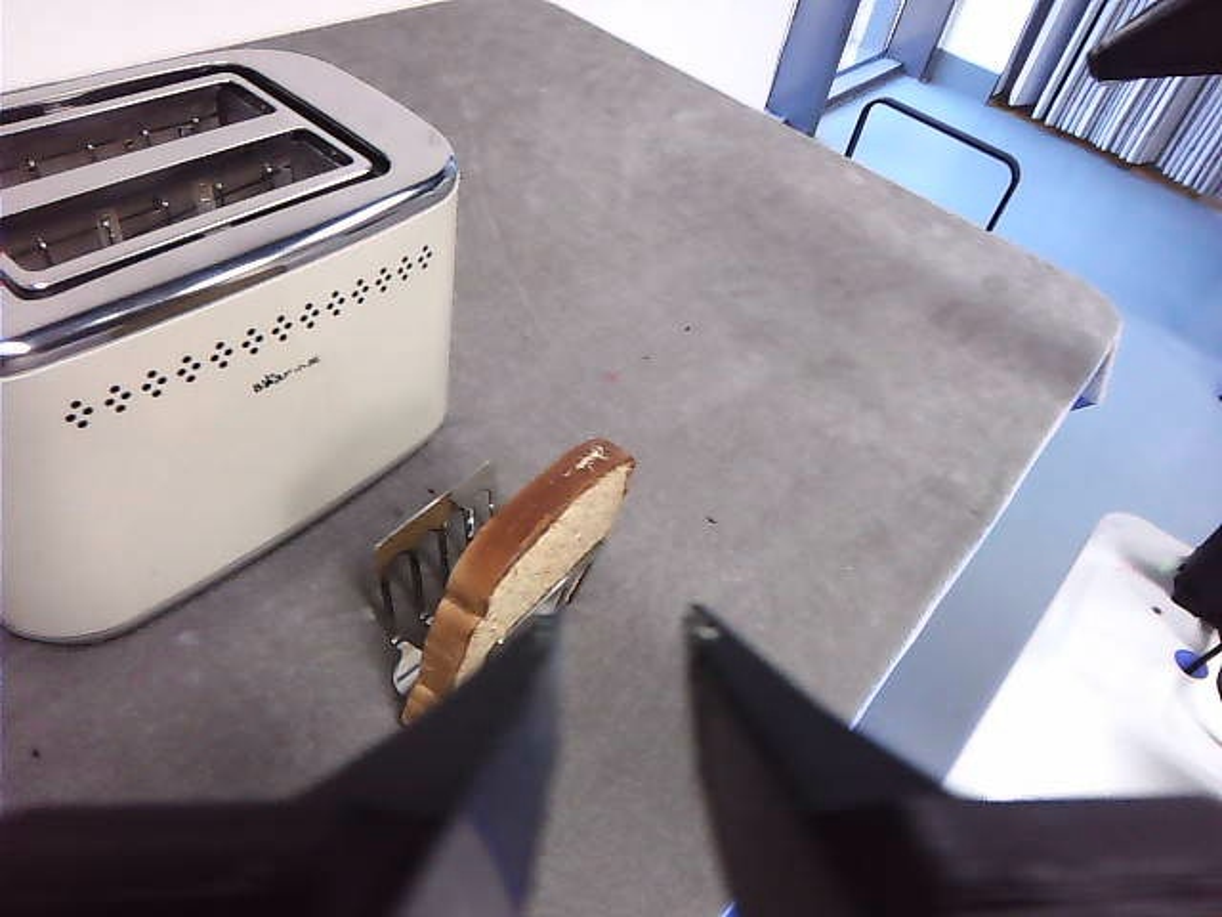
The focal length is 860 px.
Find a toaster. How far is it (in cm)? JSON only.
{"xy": [212, 346], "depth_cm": 32.6}
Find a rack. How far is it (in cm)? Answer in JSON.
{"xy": [426, 545], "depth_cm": 46.6}
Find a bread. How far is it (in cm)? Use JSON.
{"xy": [545, 545], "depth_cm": 32.6}
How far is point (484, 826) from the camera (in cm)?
8.7
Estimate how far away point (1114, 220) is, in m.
2.70
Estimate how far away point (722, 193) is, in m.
0.80
